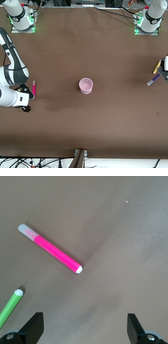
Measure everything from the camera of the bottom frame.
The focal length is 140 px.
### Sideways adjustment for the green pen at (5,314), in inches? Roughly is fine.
6 to the left

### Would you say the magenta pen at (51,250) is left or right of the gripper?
left

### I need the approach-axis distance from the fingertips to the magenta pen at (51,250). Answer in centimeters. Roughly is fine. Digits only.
9

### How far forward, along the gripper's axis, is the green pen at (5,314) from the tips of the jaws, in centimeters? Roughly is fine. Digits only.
10

